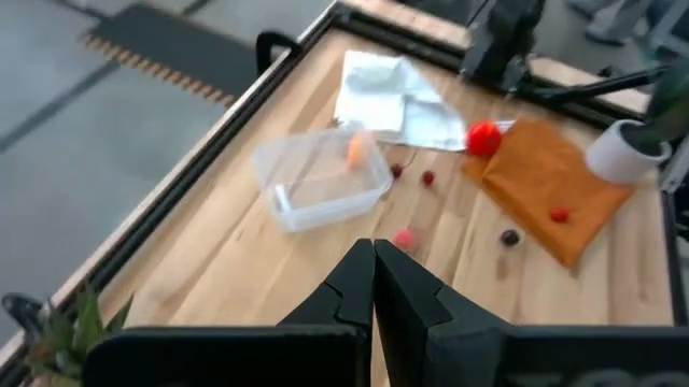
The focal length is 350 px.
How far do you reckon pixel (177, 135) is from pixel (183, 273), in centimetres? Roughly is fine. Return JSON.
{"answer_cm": 131}
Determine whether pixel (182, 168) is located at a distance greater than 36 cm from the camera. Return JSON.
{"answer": true}
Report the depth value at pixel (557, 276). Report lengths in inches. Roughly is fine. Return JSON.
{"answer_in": 20}
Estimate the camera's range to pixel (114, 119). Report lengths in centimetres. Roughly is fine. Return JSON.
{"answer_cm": 158}
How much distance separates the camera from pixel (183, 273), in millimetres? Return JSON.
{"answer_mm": 455}
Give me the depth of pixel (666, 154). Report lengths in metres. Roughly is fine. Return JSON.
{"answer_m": 0.59}
